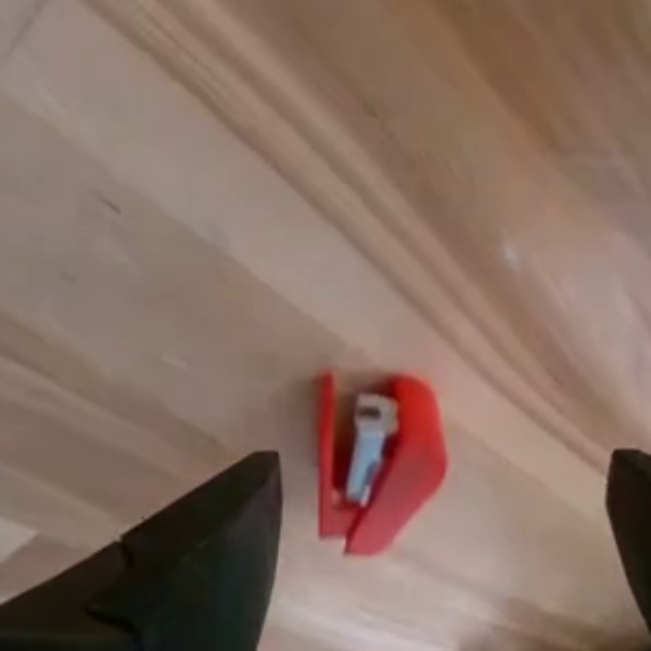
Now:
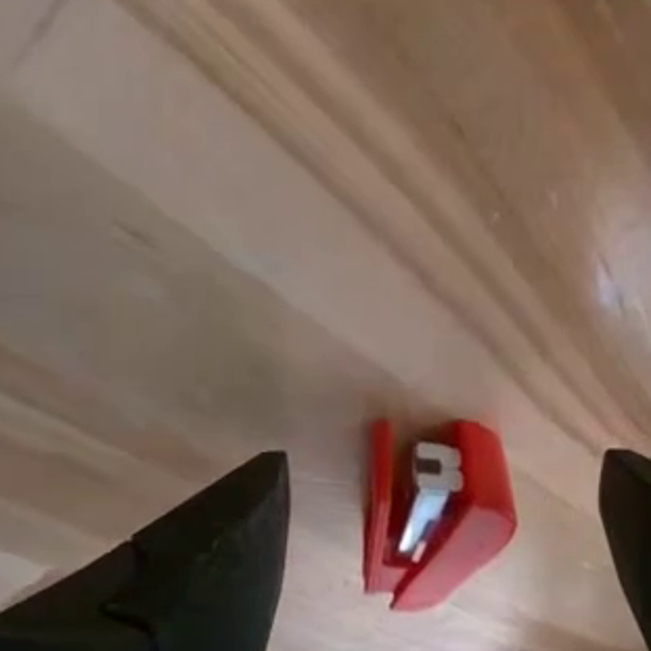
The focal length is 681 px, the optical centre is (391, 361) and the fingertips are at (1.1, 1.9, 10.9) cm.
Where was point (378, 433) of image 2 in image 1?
[324, 386]
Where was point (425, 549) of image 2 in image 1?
[370, 492]
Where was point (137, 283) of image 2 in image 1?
[110, 250]
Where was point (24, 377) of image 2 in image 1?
[15, 337]
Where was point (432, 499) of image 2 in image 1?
[371, 443]
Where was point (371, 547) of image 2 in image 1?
[323, 493]
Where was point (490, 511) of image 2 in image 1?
[424, 454]
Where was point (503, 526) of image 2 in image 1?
[435, 467]
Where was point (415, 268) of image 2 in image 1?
[346, 234]
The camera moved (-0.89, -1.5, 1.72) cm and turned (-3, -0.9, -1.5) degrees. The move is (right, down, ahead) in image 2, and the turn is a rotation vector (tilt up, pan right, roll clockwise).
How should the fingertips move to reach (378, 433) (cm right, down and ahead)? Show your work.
In image 1: (324, 386)
Lens distortion: small
Without the rotation = (324, 386) rotated by (3, 0.9, 1.5) degrees = (335, 349)
Parallax in y = 349 − 433 = -84 px
Pixels from centre = 349 − 361 = -12 px
Depth = (focal length × move down − pixels from centre × move ahead) ÷ parallax = (681 × (-1.5) − (-12) × 1.72) ÷ (-84) = (-1021.5 − (-20.64)) ÷ (-84) = -1000.86 ÷ (-84) = 11.9 cm
Right of the camera = (x − centre x) × depth ÷ focal length = (378 − 391) × 11.9 ÷ 681 = -0.2 cm
Down from the camera = (y − centre y) × depth ÷ focal length = (433 − 361) × 11.9 ÷ 681 = 1.3 cm
Offset = (right, down, depth) − fingertips = (-0.2, 1.3, 11.9) − (1.1, 1.9, 10.9) = (-1.3, -0.6, 1.0) cm
Is that point where the fingertips would close? maybe
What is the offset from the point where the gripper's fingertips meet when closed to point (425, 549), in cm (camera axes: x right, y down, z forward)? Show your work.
In image 1: (370, 492)
Lens distortion: small
Without the rotation = (370, 492) rotated by (3, 0.9, 1.5) degrees = (378, 455)
Parallax in y = 455 − 549 = -94 px
Pixels from centre = 455 − 361 = 94 px
Depth = (focal length × move down − pixels from centre × move ahead) ÷ parallax = (681 × (-1.5) − 94 × 1.72) ÷ (-94) = (-1021.5 − 161.68) ÷ (-94) = -1183.18 ÷ (-94) = 12.6 cm
Right of the camera = (x − centre x) × depth ÷ focal length = (425 − 391) × 12.6 ÷ 681 = 0.6 cm
Down from the camera = (y − centre y) × depth ÷ focal length = (549 − 361) × 12.6 ÷ 681 = 3.5 cm
Offset = (right, down, depth) − fingertips = (0.6, 3.5, 12.6) − (1.1, 1.9, 10.9) = (-0.5, 1.6, 1.7) cm
Is that point where the fingertips would close? no
